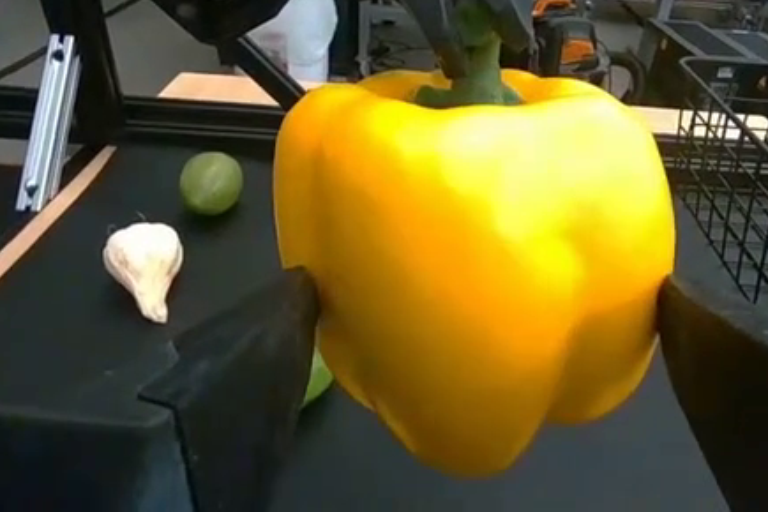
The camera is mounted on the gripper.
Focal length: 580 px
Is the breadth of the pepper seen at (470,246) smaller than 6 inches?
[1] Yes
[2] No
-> [1]
